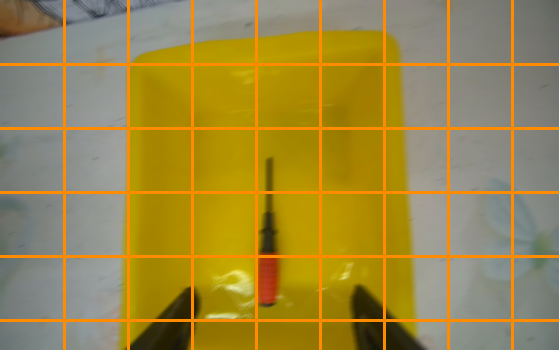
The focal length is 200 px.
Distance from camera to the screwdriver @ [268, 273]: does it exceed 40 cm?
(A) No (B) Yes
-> (A) No
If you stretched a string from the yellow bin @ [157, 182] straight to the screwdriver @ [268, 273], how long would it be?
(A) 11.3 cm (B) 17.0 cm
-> (A) 11.3 cm
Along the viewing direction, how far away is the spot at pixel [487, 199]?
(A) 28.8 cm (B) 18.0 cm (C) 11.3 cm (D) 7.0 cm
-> (B) 18.0 cm
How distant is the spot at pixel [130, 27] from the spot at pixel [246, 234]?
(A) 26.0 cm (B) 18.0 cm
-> (A) 26.0 cm
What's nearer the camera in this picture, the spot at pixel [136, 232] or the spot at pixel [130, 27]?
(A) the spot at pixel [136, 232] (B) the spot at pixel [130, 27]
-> (A) the spot at pixel [136, 232]
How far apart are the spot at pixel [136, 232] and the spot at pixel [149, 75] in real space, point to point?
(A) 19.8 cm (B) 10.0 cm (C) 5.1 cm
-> (B) 10.0 cm
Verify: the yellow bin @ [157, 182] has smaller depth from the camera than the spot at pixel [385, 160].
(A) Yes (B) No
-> (B) No
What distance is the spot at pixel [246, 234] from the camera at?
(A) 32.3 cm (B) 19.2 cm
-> (B) 19.2 cm
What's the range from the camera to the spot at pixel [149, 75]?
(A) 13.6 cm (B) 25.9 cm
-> (A) 13.6 cm
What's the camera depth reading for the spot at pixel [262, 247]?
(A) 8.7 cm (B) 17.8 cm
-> (B) 17.8 cm
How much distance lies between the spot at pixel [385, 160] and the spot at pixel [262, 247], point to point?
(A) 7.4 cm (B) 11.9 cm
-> (B) 11.9 cm
